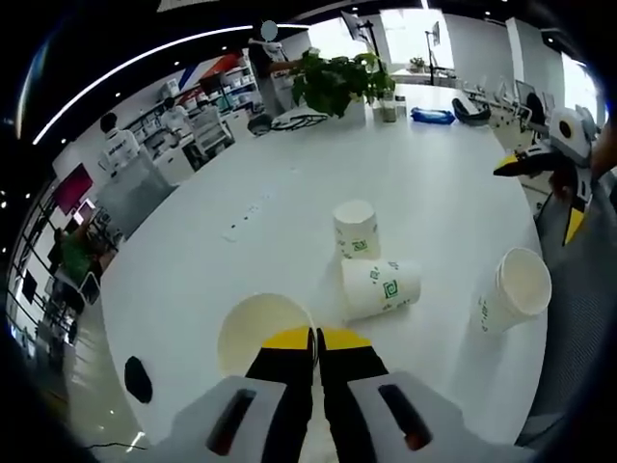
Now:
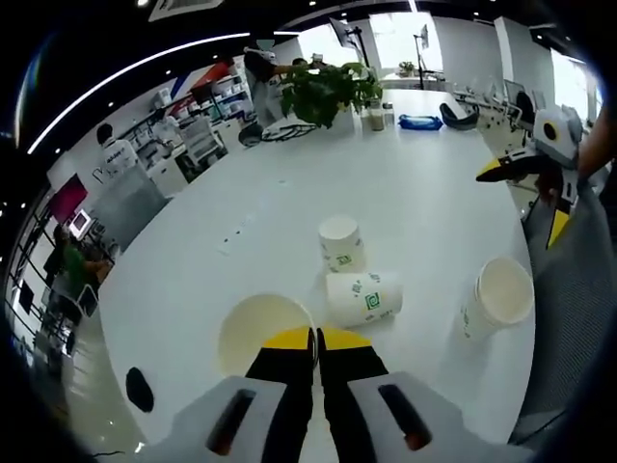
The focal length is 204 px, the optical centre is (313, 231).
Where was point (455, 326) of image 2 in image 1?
[471, 319]
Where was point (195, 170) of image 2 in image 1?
[202, 159]
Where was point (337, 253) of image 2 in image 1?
[354, 238]
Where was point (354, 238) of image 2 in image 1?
[371, 223]
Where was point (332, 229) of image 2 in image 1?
[347, 213]
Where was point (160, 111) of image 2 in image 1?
[169, 100]
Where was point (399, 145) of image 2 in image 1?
[411, 137]
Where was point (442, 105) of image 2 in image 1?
[455, 100]
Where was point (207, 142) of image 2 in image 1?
[215, 132]
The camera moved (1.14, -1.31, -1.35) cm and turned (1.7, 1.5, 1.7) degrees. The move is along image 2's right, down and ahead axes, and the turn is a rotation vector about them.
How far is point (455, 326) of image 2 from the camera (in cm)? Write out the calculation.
Same point in image 1: (471, 319)
Lens distortion: too large to triangulate
Depth ≈ 19.4 cm
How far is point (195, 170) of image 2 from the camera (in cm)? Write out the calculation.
Same point in image 1: (202, 159)
Lens distortion: too large to triangulate
Depth ≈ 250.7 cm
